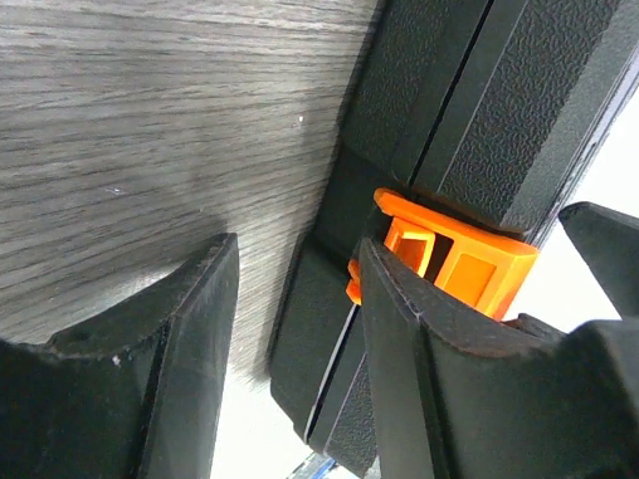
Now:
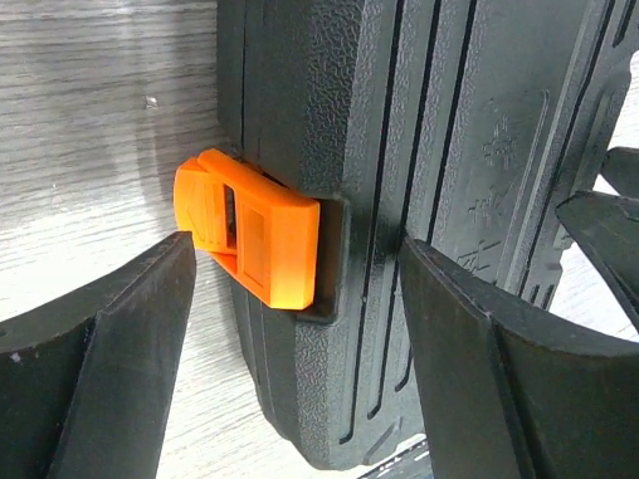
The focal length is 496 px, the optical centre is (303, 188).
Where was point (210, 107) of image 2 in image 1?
[332, 128]
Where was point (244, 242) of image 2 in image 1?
moved
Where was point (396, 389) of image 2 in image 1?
hidden
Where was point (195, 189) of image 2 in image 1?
moved
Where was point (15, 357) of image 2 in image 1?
on the gripper
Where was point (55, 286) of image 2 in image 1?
hidden
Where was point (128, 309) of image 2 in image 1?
on the gripper
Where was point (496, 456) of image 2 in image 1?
on the gripper
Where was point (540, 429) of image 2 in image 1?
on the gripper
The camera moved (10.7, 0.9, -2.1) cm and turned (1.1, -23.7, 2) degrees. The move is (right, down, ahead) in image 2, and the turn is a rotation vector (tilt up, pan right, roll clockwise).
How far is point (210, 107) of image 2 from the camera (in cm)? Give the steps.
In image 1: (332, 128)
Lens distortion: small
Corrected for the turn = (332, 128) rotated by (-1.1, 23.7, -2) degrees = (553, 126)
Shift in x = 553 - 210 = 343 px
Pixels from centre = 553 - 303 = 250 px
Depth = (focal length · move right - pixels from centre · move ahead) / shift = (496 · 10.7 - 250 · (-2.1)) / 343 = (5307.2 - (-525)) / 343 = 5832.2 / 343 = 17.0 cm
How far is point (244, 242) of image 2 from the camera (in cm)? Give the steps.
In image 1: it moved, so can't triangulate
Estimated depth ≈ 14.8 cm
